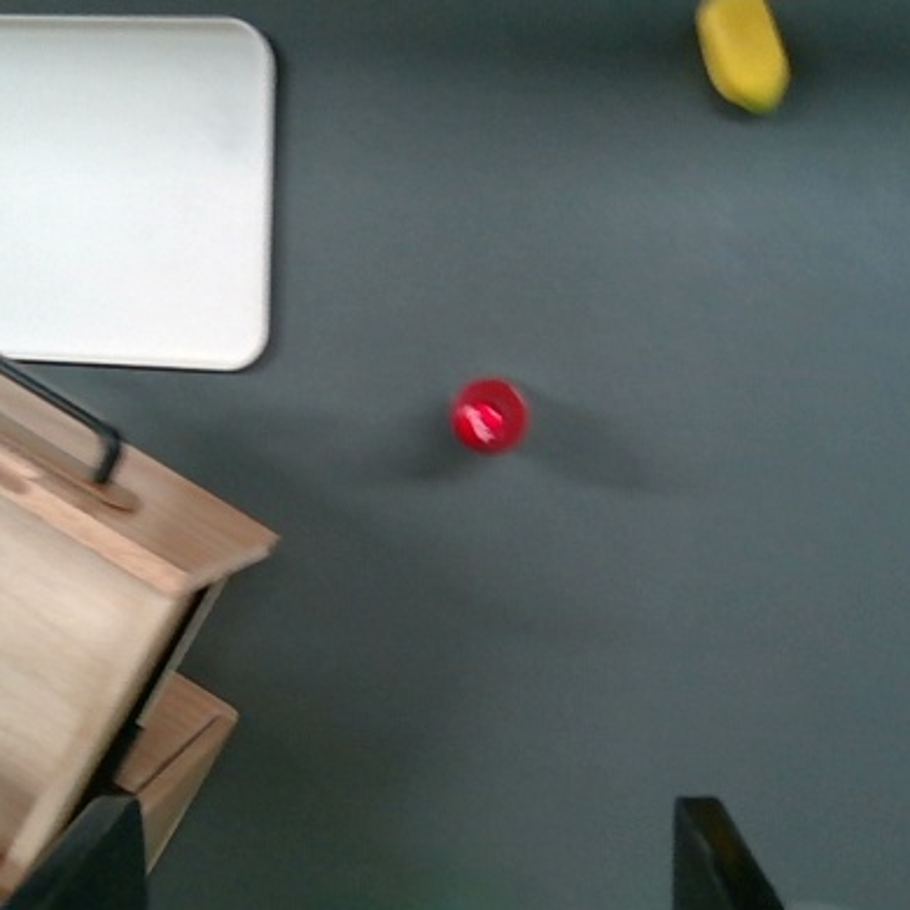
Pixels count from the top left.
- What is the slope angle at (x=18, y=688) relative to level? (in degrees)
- 4°
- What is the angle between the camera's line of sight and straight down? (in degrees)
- 7°
